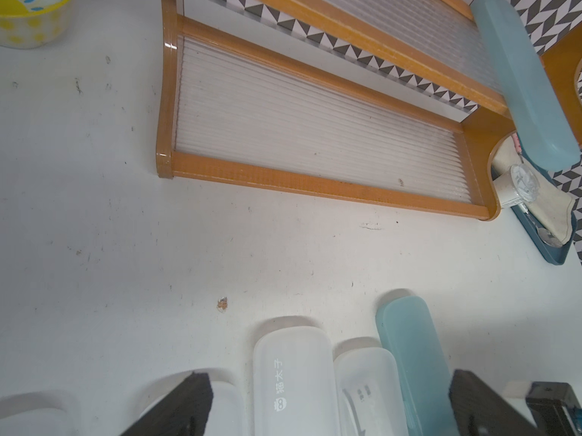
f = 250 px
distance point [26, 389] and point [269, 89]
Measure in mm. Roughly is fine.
approx. 343 mm

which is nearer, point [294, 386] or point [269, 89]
point [294, 386]

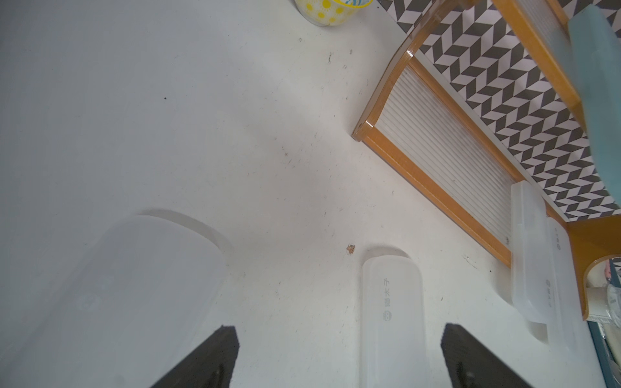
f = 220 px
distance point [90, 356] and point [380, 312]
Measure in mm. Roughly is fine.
approx. 229 mm

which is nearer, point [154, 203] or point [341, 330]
point [154, 203]

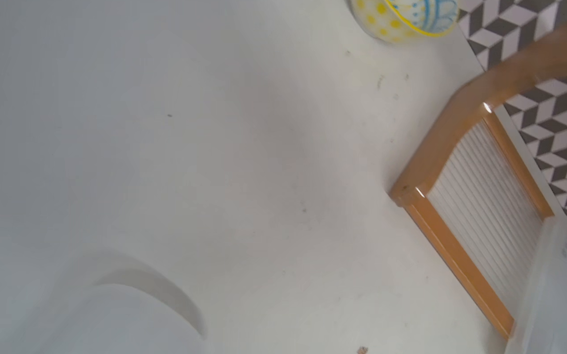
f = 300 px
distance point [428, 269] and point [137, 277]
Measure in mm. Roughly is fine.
approx. 249 mm

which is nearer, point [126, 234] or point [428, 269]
point [126, 234]

